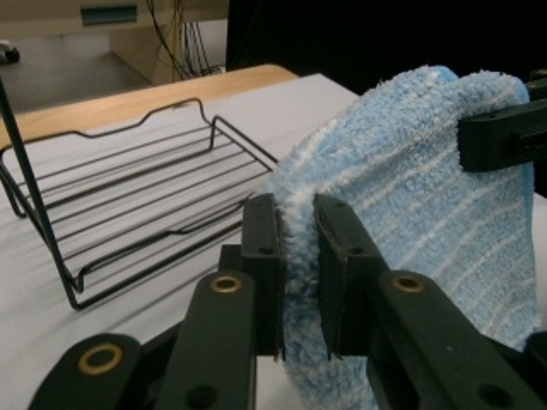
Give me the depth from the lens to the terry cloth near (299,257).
About 3.7 inches.

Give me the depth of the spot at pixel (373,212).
About 5.1 inches.

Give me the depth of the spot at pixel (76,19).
About 49.4 inches.

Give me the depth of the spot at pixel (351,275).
About 3.0 inches.

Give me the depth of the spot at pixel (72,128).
About 16.7 inches.

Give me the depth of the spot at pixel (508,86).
About 6.1 inches.

